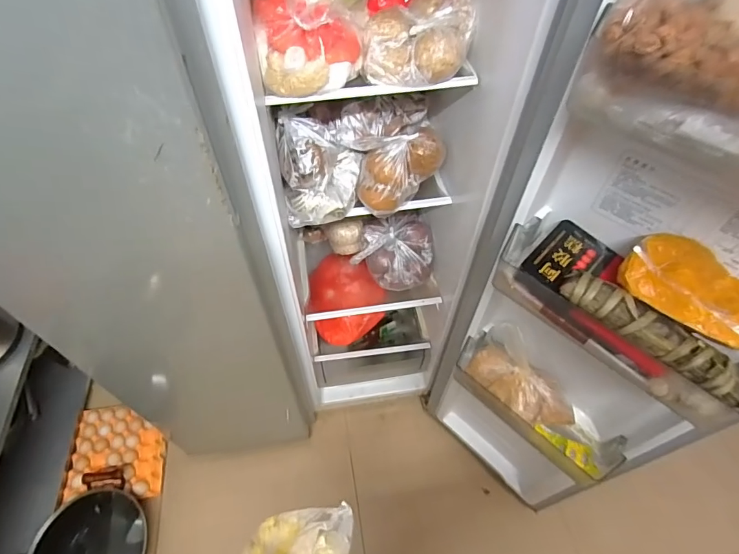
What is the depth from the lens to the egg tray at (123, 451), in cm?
141.6
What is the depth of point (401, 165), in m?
0.835
